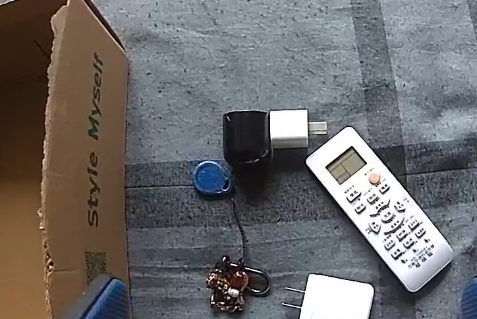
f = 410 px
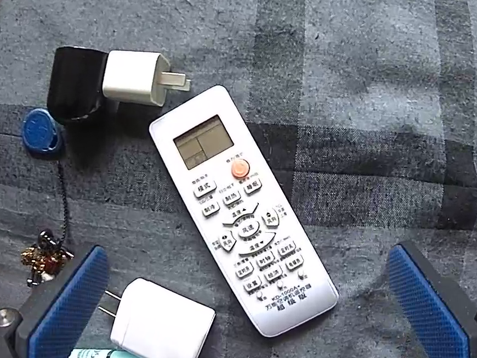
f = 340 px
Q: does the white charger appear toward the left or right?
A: left
